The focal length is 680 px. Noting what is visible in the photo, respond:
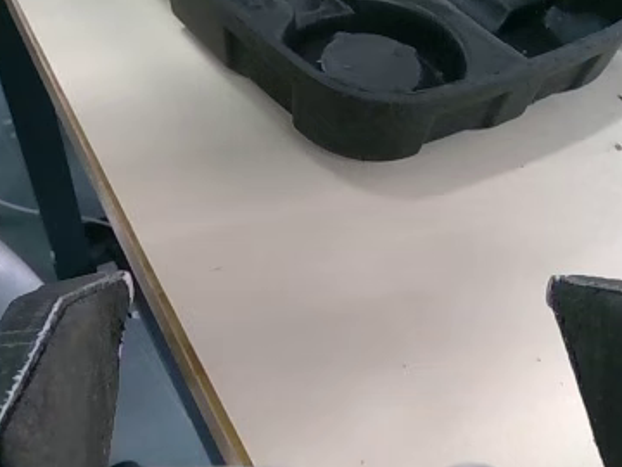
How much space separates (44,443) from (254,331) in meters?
0.106

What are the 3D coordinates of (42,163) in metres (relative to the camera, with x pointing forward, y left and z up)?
(0.762, 0.301, 0.079)

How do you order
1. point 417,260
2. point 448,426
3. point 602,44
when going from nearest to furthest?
point 448,426, point 417,260, point 602,44

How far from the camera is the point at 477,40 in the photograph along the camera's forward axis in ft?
0.730

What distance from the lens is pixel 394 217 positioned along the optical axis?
200 mm

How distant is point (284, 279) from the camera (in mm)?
182

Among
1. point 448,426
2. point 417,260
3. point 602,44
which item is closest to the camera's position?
point 448,426

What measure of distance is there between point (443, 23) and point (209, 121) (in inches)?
3.26

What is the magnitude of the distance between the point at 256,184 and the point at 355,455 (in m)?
0.087

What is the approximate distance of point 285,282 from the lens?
0.181 meters

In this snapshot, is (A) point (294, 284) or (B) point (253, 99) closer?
(A) point (294, 284)

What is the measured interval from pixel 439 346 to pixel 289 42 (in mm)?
112

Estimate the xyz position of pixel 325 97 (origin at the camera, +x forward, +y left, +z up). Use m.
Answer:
(0.200, -0.004, 0.039)

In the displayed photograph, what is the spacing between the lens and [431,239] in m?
0.196

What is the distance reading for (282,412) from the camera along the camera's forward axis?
0.157 m

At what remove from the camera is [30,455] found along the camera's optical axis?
0.204ft

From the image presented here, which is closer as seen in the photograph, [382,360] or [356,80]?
[382,360]

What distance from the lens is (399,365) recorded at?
0.168m

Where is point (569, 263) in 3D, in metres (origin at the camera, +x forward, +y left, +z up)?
(0.195, -0.073, -0.009)

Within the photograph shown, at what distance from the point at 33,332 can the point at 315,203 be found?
5.28 inches

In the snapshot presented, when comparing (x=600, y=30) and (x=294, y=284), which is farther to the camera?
(x=600, y=30)

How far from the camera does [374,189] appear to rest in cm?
20.6

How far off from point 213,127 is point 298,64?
0.117 feet
